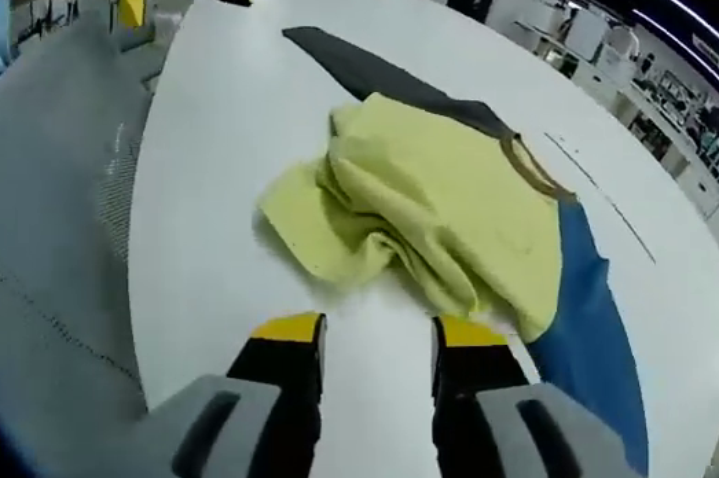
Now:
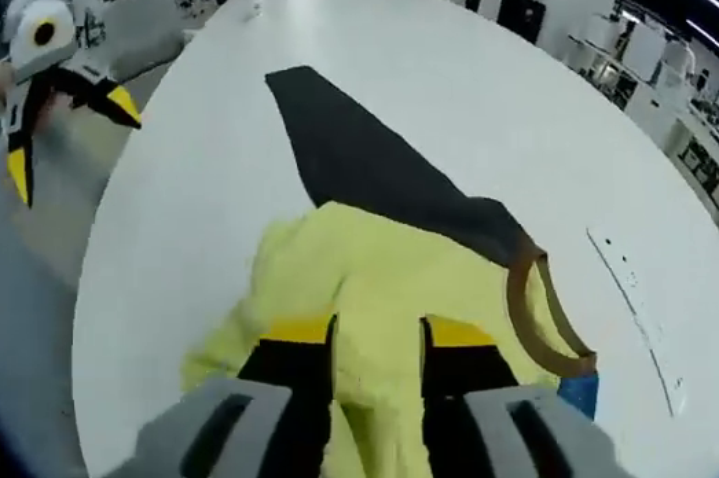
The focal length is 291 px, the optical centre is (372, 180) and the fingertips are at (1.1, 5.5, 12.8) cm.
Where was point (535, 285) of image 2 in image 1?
[518, 148]
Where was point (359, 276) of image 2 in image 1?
[401, 137]
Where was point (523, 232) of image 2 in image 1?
[500, 122]
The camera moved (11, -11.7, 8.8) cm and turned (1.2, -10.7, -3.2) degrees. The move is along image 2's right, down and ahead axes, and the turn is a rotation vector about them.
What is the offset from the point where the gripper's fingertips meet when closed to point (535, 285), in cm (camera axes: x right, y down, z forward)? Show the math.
Same point in image 1: (518, 148)
Lens distortion: too large to triangulate
Estimated depth ≈ 21.8 cm
Right of the camera ≈ 14.5 cm
Down from the camera ≈ 9.4 cm
From the fingertips = (right, down, depth) - fingertips = (14.5, 9.4, 21.8) - (1.1, 5.5, 12.8) = (13.4, 3.9, 9.0) cm
Between the fingers? no
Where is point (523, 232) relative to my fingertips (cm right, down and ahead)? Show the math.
Same point in image 1: (500, 122)
Lens distortion: too large to triangulate
Estimated depth ≈ 25.8 cm
Right of the camera ≈ 14.9 cm
Down from the camera ≈ 5.2 cm
From the fingertips = (right, down, depth) - fingertips = (14.9, 5.2, 25.8) - (1.1, 5.5, 12.8) = (13.8, -0.3, 13.0) cm
Between the fingers? no
